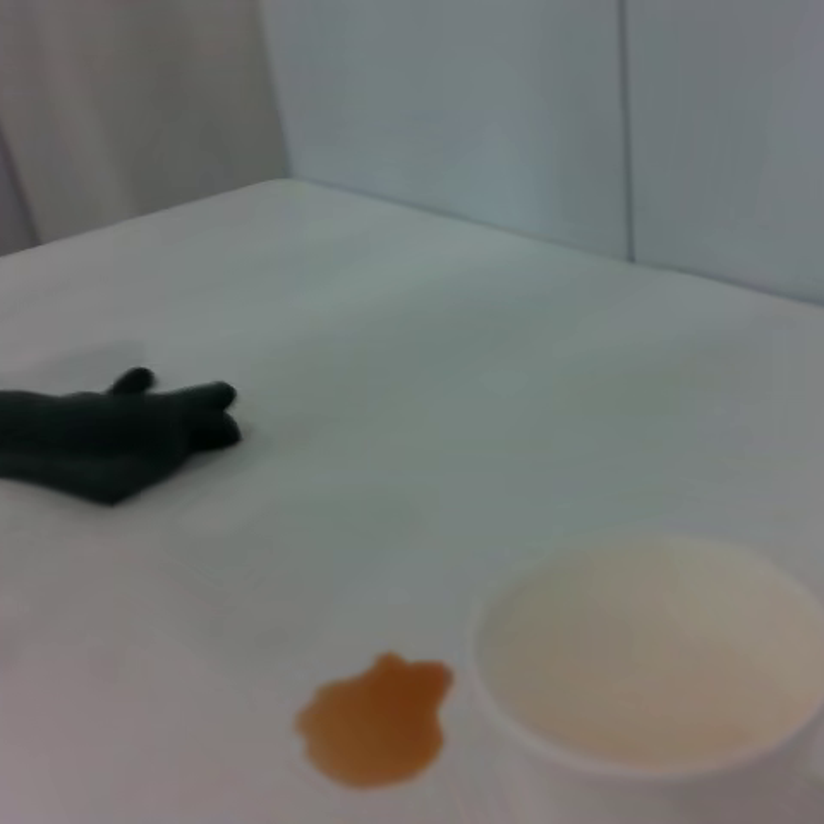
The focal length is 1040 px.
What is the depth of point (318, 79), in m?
0.811
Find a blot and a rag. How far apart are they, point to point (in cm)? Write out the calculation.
Blot: at (378, 718), depth ≈ 31.8 cm
Rag: at (74, 438), depth ≈ 44.6 cm
Difference in the image plane ≈ 16.1 cm
Depth difference = 44.6 - 31.8 = 12.8 cm
Distance = sqrt(difference in the image plane^2 + depth difference^2) = sqrt(16.1^2 + 12.8^2) = 20.6 cm
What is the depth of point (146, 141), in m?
1.325
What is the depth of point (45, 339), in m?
0.626
